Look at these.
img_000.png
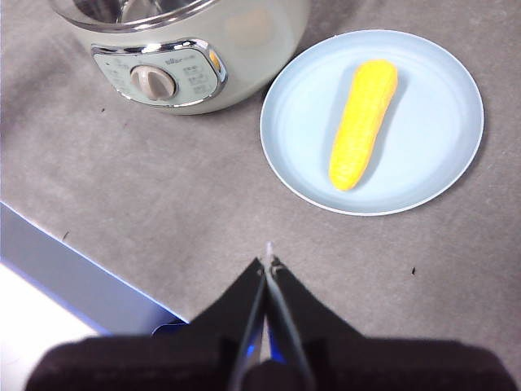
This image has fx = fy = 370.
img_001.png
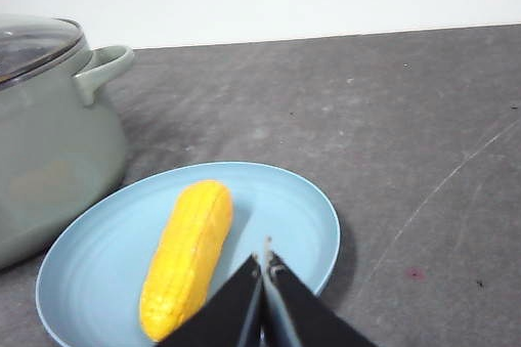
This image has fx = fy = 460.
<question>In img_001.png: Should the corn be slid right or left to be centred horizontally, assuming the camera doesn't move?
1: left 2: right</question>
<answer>2</answer>
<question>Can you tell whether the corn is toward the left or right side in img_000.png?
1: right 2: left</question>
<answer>1</answer>
